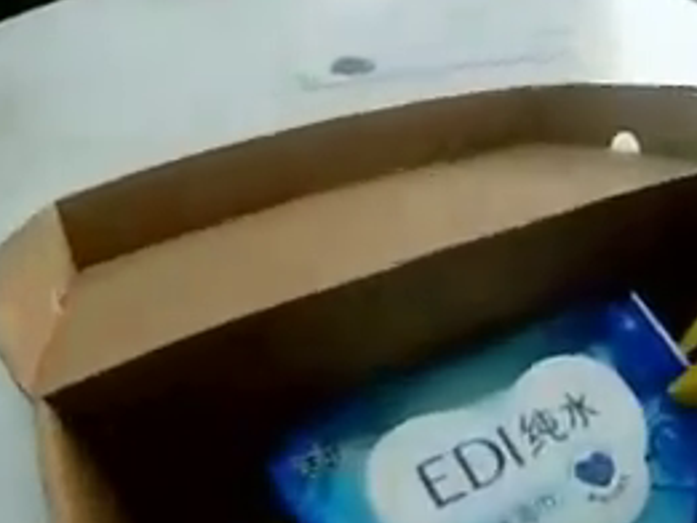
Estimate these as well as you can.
Input: How far back from the lens is pixel (134, 300) in cm?
Output: About 19.6 cm.
Input: The soft blue wipes pack near (508, 484) is less than 40 cm from camera, true? Yes or no?
Output: Yes.
Input: Please compare pixel (417, 254) and the open brown shoe box near (81, 510) and say which is nearer to the camera.
Output: The open brown shoe box near (81, 510).
Input: Guess how far pixel (105, 62) is from the lens. (Unit: cm)
Output: About 53.7 cm.
Input: Find the distance between pixel (412, 97) and the camera. (Unit: cm)
Output: About 43.1 cm.
Input: At what distance from the camera does pixel (92, 89) appear in cm?
Output: About 48.8 cm.
